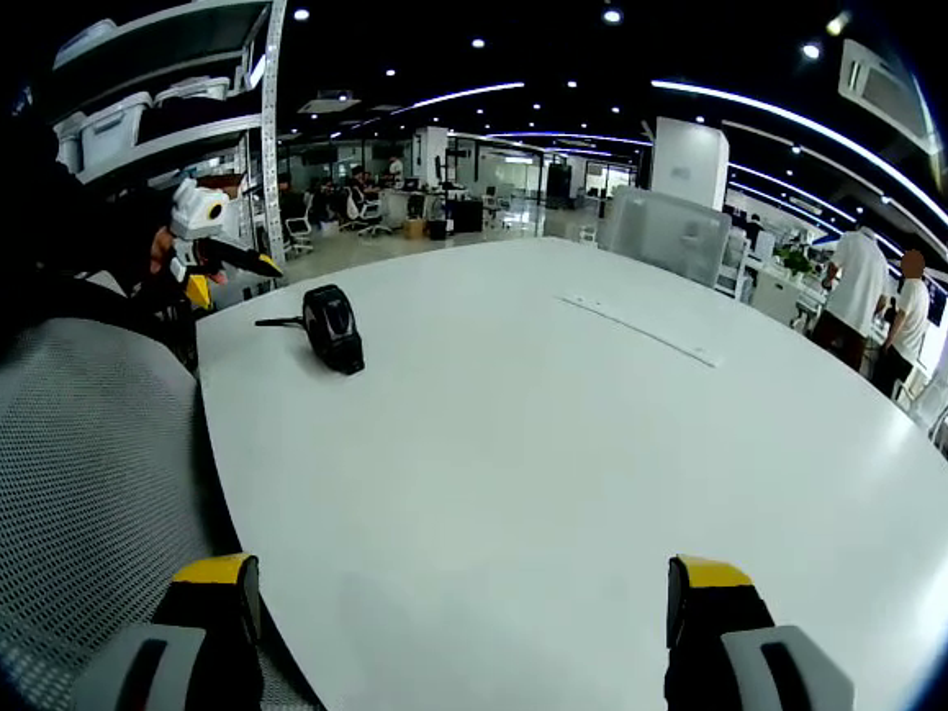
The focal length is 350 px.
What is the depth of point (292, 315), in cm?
53.2
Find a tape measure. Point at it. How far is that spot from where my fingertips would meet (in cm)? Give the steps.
Where the fingertips would meet: pixel (462, 558), depth ≈ 12.5 cm
Tape measure: pixel (334, 325), depth ≈ 36.3 cm
Forward = object depth − fingertip depth = 36.3 − 12.5 = 23.8 cm
Right of the fingertips ≈ -13.4 cm
Down from the fingertips ≈ -14.4 cm
Straight-line distance = √(forward² + right² + down²) = √(23.8² + (-13.4)² + (-14.4)²) = 30.9 cm
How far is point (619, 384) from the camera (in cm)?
37.8
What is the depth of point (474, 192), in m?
5.11
